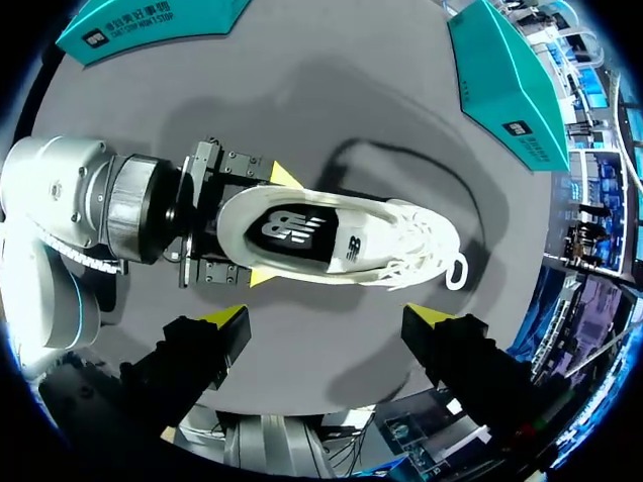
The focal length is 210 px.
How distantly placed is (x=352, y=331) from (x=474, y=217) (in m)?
0.291

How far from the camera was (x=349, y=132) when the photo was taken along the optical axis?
241 millimetres

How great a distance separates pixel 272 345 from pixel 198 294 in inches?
4.77

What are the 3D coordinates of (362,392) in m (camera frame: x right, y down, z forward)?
(0.076, 0.291, 0.329)

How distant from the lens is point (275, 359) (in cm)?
27.4

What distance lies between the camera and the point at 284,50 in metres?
0.198

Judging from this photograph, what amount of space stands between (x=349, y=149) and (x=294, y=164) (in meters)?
0.071

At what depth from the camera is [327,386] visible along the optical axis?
0.305 meters

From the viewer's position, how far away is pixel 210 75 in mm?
186

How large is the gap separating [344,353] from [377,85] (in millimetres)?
400

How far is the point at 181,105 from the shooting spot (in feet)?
0.612

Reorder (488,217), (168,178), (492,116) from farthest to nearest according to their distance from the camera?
1. (488,217)
2. (492,116)
3. (168,178)

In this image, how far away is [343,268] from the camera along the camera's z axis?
173mm

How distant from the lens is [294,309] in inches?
10.50

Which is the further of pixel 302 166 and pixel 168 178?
pixel 302 166

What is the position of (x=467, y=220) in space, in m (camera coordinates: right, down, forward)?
(0.256, -0.033, 0.311)

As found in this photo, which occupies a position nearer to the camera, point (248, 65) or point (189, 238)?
point (189, 238)

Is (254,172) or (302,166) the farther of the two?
(302,166)

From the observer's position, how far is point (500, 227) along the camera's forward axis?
1.123 ft

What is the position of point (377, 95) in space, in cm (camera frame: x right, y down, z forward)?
(7.7, -20.0, 23.8)

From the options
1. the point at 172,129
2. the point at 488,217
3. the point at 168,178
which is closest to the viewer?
the point at 168,178

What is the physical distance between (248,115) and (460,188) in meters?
0.337

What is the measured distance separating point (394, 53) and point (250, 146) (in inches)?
10.88
